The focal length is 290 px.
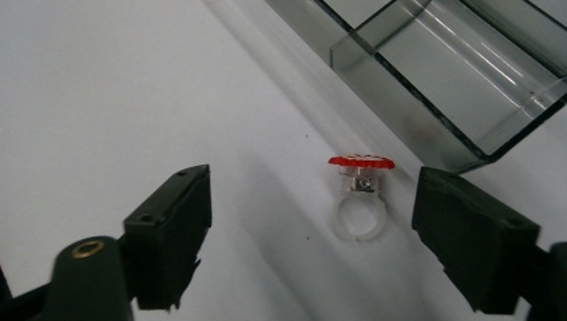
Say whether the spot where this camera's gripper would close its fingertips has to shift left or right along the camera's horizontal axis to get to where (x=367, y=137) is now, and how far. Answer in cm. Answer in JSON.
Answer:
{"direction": "right", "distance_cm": 2.6}

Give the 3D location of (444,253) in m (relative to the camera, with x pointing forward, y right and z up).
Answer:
(0.075, 0.042, -0.024)

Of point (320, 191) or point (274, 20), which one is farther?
point (274, 20)

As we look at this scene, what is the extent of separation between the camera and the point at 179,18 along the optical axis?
0.505 ft

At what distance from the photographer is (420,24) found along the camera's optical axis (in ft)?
0.422

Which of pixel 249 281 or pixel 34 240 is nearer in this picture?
pixel 249 281

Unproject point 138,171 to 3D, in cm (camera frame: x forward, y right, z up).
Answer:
(13.7, -6.8, -0.6)

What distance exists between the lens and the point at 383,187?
0.116m

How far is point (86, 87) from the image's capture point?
0.154 metres

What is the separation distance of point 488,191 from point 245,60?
118 mm

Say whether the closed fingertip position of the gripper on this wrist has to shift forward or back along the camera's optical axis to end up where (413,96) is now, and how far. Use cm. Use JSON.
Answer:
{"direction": "back", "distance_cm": 3.4}

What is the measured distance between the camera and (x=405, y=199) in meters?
0.114

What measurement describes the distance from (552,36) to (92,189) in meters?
0.197

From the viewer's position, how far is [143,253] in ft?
0.203

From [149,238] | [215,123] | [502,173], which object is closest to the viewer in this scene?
[149,238]

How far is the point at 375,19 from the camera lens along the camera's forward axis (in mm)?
110

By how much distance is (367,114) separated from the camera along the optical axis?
12.4 cm

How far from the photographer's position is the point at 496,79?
0.117 m

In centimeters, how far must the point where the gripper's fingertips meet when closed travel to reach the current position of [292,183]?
1.2

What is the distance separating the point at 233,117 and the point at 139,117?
0.049 metres

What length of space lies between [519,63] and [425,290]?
96 mm

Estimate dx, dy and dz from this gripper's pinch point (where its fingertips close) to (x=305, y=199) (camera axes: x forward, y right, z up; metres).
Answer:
(0.008, 0.001, -0.010)

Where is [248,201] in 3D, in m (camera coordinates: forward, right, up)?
(0.125, -0.015, -0.018)

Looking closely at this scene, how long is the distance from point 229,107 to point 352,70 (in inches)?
2.36

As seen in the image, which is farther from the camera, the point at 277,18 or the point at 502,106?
the point at 277,18

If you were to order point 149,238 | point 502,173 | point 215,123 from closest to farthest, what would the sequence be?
point 149,238, point 502,173, point 215,123
